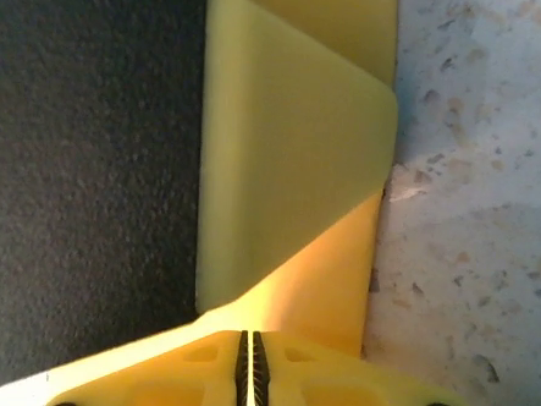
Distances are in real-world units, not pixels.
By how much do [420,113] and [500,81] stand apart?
1.2cm

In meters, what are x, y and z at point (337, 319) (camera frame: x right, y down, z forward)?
(0.013, 0.022, 0.092)

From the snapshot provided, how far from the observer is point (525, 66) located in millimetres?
66

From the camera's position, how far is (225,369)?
0.07m

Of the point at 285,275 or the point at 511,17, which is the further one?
the point at 285,275

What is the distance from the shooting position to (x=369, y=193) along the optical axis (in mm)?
75

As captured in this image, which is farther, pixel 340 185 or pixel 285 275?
pixel 285 275

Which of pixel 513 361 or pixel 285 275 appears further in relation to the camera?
pixel 285 275

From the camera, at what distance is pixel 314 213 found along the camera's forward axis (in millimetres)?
63

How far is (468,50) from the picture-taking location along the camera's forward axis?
70 mm

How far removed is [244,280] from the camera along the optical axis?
5.5cm

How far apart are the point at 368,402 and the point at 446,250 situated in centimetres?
2.7

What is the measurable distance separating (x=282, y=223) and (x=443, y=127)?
0.03 metres

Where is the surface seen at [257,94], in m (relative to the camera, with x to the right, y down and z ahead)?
(-0.001, -0.011, 0.049)

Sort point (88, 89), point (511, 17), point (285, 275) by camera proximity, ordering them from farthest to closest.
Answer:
point (285, 275) > point (511, 17) > point (88, 89)

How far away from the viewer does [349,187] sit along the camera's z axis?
0.07m

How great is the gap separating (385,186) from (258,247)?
36mm

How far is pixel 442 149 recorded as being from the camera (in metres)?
0.08

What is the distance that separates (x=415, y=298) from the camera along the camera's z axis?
8.4 cm

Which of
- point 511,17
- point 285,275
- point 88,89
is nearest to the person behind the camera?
point 88,89

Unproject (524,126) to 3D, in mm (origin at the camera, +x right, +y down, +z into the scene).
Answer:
(35, -11, 68)

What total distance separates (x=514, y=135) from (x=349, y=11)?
0.03 meters

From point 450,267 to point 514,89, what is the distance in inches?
1.14
